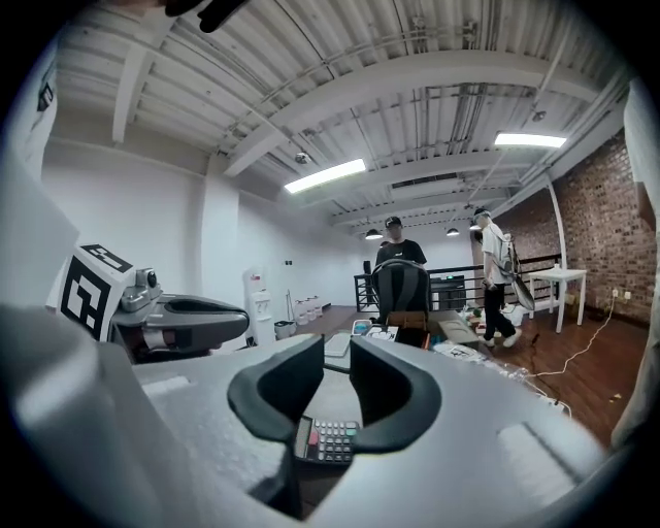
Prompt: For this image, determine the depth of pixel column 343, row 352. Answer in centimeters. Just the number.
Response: 63.6

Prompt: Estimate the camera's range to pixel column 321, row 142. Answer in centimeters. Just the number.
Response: 191.3

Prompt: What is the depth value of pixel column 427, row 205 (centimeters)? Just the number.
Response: 362.7

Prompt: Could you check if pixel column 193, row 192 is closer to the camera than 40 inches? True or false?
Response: false

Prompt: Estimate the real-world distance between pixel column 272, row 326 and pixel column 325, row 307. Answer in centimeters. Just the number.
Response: 212.2

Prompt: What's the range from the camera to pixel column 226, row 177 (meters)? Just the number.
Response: 1.855

